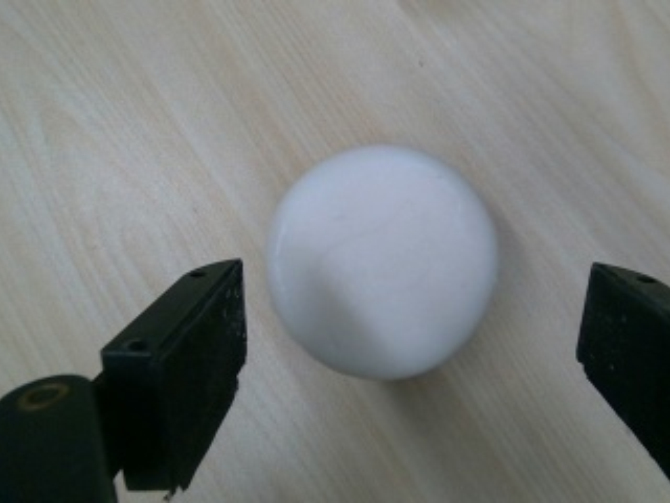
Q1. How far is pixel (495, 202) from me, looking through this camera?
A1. 0.152 meters

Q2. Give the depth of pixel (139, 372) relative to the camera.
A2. 0.066 meters

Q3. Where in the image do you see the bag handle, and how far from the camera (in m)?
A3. I can't see the bag handle here.

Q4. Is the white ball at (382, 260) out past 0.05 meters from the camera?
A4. yes

